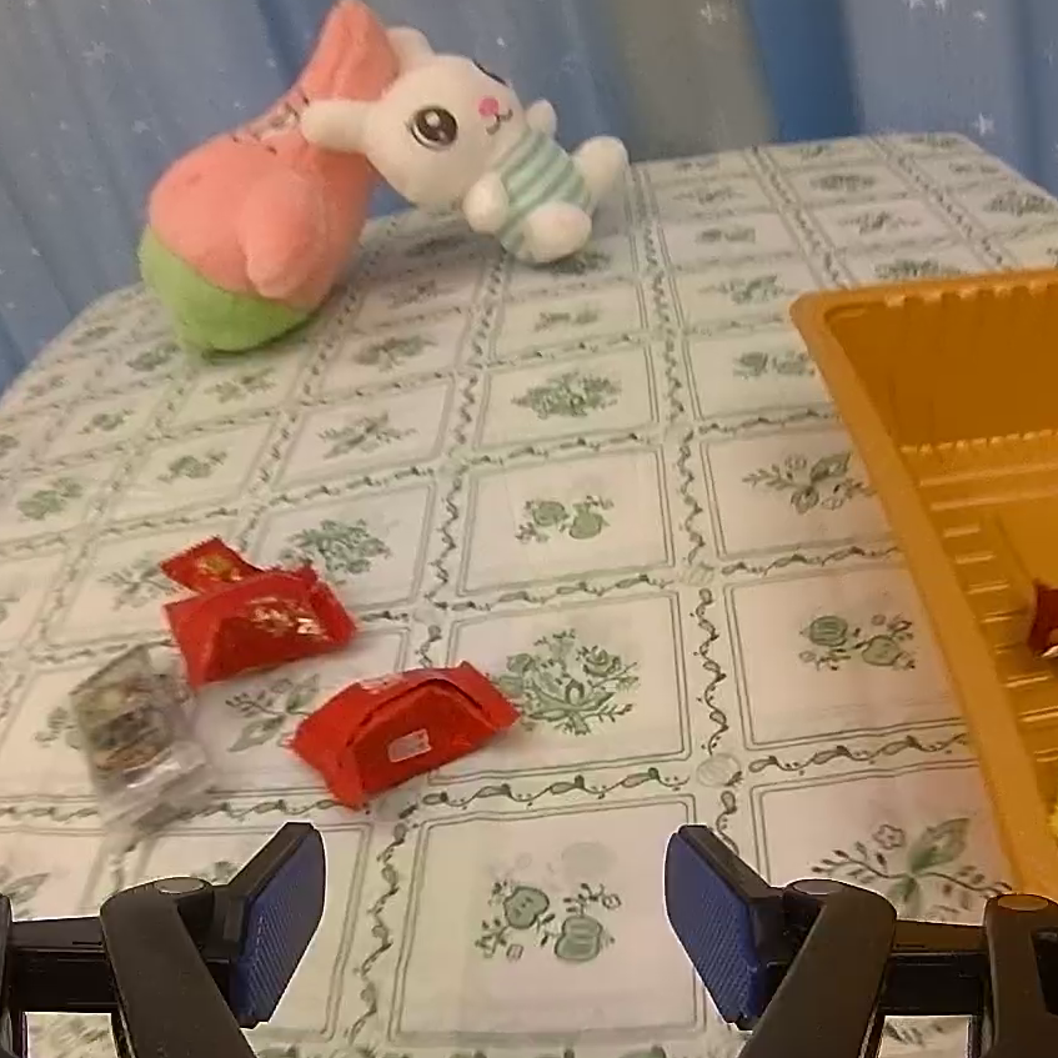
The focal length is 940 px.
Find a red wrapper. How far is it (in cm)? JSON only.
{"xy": [389, 728], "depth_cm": 28.4}
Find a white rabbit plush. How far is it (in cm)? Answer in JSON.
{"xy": [451, 136], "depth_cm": 49.8}
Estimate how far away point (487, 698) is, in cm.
29.6
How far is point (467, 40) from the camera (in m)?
0.730
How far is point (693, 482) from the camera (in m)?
0.364
